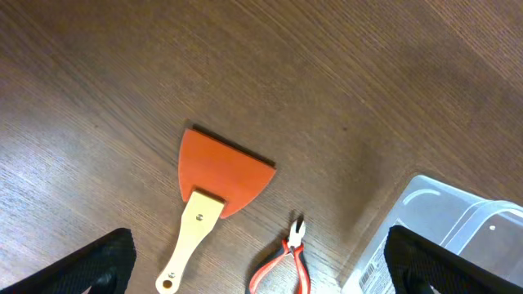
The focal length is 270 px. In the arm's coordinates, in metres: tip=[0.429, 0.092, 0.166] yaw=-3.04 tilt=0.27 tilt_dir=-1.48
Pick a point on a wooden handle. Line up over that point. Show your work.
Wooden handle: at (204, 207)
Going straight down, the gripper lands at: (261, 148)
Error right in the picture ≈ -0.056 m
Error up in the picture ≈ -0.059 m
Picture right, in the arm's axes = (cos(yaw), sin(yaw)) = (cos(-3.04), sin(-3.04)) = (-0.995, -0.101)
Picture up, in the arm's axes = (-sin(yaw), cos(yaw)) = (0.101, -0.995)
Move = error right × picture right + error up × picture up = -0.056 × (-0.995, -0.101) + (-0.059) × (0.101, -0.995) = (0.050, 0.064) m
Goal = tip + move = (0.429, 0.092) + (0.050, 0.064) = (0.479, 0.156) m
Distance to move = √(0.050² + 0.064²) = 0.081 m
Lined up before the move (within 0.02 m)? 0.081 ≥ 0.02, so no
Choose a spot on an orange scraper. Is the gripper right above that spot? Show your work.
Orange scraper: at (224, 178)
Going straight down, the gripper lands at: (261, 148)
Error right in the picture ≈ -0.036 m
Error up in the picture ≈ -0.029 m
Picture right, in the arm's axes = (cos(yaw), sin(yaw)) = (cos(-3.04), sin(-3.04)) = (-0.995, -0.101)
Picture up, in the arm's axes = (-sin(yaw), cos(yaw)) = (0.101, -0.995)
Move = error right × picture right + error up × picture up = -0.036 × (-0.995, -0.101) + (-0.029) × (0.101, -0.995) = (0.033, 0.032) m
Goal = tip + move = (0.429, 0.092) + (0.033, 0.032) = (0.462, 0.124) m
Distance to move = √(0.033² + 0.032²) = 0.046 m
Lined up (within 0.02 m)? 0.046 ≥ 0.02, so no
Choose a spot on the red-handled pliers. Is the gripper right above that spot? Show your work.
Red-handled pliers: at (292, 247)
Going straight down, the gripper lands at: (261, 148)
Error right in the picture ≈ 0.035 m
Error up in the picture ≈ -0.108 m
Picture right, in the arm's axes = (cos(yaw), sin(yaw)) = (cos(-3.04), sin(-3.04)) = (-0.995, -0.101)
Picture up, in the arm's axes = (-sin(yaw), cos(yaw)) = (0.101, -0.995)
Move = error right × picture right + error up × picture up = 0.035 × (-0.995, -0.101) + (-0.108) × (0.101, -0.995) = (-0.046, 0.104) m
Goal = tip + move = (0.429, 0.092) + (-0.046, 0.104) = (0.383, 0.196) m
Distance to move = √((-0.046)² + 0.104²) = 0.114 m
Lined up (within 0.02 m)? 0.114 ≥ 0.02, so no
